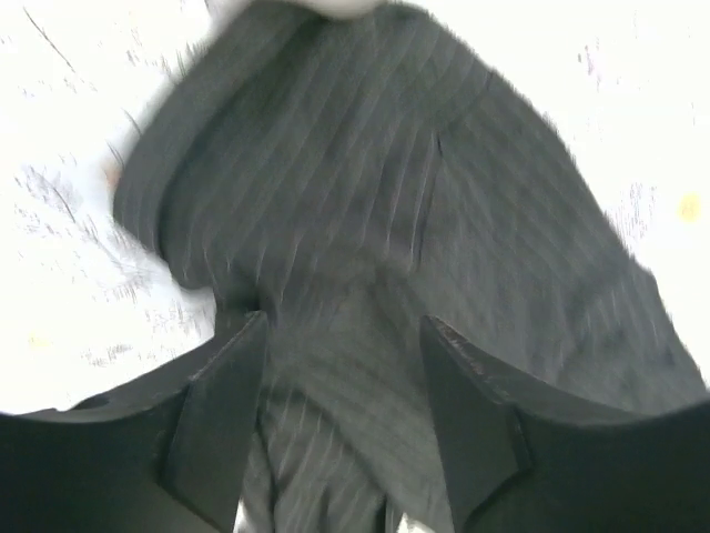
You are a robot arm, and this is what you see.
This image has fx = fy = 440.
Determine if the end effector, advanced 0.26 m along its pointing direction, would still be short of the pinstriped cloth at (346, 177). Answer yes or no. no
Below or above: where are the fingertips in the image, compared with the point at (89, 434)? above
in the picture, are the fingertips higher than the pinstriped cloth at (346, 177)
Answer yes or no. no
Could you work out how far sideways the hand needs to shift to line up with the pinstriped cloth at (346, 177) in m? 0.001 m to the right
